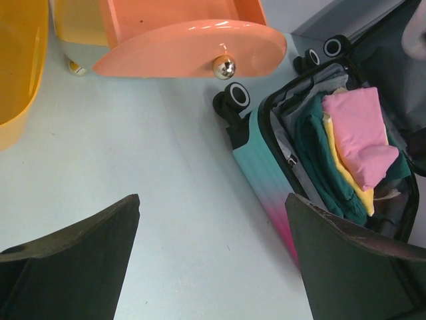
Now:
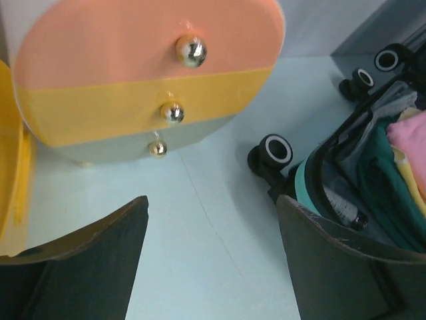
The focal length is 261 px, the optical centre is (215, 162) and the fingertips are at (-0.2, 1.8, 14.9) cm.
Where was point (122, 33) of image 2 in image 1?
out of view
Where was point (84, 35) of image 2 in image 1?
out of view
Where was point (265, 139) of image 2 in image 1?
[230, 85]
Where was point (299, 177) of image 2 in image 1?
[253, 119]
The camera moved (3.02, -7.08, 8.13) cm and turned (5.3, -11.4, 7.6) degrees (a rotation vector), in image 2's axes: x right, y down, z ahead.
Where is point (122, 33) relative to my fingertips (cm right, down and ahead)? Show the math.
Same point in image 1: out of view, so can't triangulate
Estimated depth: about 15.7 cm
Right of the camera = (x - centre x) * depth / focal length = (122 - 215) * 15.7 / 261 = -5.6 cm
Down from the camera = (y - centre y) * depth / focal length = (33 - 162) * 15.7 / 261 = -7.8 cm
From the fingertips = (right, down, depth) - fingertips = (-5.6, -7.8, 15.7) - (-0.2, 1.8, 14.9) = (-5.4, -9.6, 0.8) cm
If I closed now, would that point be between the fingertips? no
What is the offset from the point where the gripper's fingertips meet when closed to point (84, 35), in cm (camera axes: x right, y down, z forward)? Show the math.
Same point in image 1: out of view, so can't triangulate
Estimated depth: about 14.8 cm
Right of the camera = (x - centre x) * depth / focal length = (84 - 215) * 14.8 / 261 = -7.4 cm
Down from the camera = (y - centre y) * depth / focal length = (35 - 162) * 14.8 / 261 = -7.2 cm
From the fingertips = (right, down, depth) - fingertips = (-7.4, -7.2, 14.8) - (-0.2, 1.8, 14.9) = (-7.2, -9.0, -0.1) cm
If I closed now, would that point be between the fingertips? no
